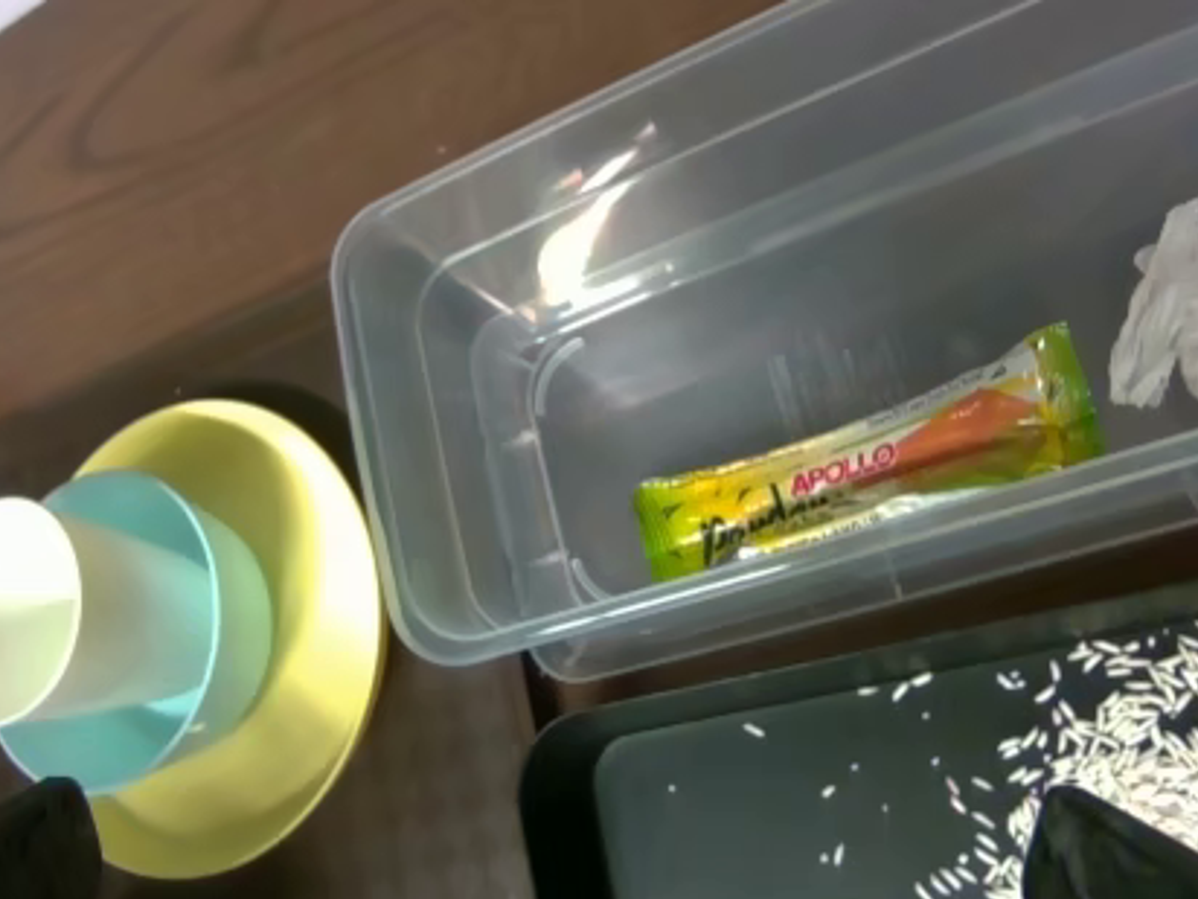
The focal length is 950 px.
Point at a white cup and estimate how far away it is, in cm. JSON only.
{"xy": [65, 609], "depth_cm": 31.8}
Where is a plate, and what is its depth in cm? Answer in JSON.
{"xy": [213, 810], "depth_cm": 36.3}
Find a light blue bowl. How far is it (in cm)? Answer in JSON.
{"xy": [109, 746], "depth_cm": 35.5}
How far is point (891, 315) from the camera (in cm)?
30.2
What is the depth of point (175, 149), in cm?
44.6
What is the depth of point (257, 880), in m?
0.356
